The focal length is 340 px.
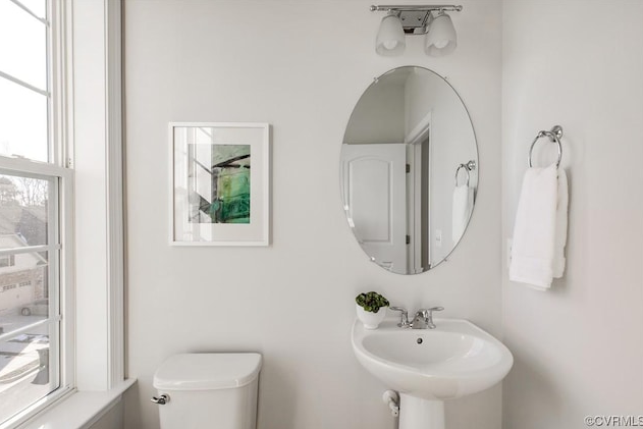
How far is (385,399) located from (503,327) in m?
0.61

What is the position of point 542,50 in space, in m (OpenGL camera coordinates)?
(0.81, 0.60, -1.25)

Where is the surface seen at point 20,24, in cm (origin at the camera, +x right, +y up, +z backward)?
(-107, 68, -123)

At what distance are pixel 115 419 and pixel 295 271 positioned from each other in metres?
0.96

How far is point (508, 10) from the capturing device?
1.46 m

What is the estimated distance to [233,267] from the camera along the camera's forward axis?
1.51 m

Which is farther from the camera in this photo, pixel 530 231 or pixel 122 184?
pixel 122 184

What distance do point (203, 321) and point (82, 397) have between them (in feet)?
1.73

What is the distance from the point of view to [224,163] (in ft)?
4.90

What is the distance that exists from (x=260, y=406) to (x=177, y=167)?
1110 mm

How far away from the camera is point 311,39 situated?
1.50 meters

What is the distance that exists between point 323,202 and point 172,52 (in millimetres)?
928

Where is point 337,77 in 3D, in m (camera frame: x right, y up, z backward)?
(0.07, 0.60, -1.50)

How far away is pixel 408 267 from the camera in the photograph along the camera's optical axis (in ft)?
4.95

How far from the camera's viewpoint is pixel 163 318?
1509 millimetres

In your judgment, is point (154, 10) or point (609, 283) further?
point (154, 10)

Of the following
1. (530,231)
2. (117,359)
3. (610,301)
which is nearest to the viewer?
(610,301)

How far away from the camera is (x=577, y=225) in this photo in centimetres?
108

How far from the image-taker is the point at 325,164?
1.51 meters

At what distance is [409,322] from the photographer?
145 centimetres

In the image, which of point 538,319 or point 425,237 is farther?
point 425,237

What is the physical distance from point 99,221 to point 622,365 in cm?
184

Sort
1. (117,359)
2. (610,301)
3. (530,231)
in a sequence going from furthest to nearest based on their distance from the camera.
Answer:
(117,359) → (530,231) → (610,301)
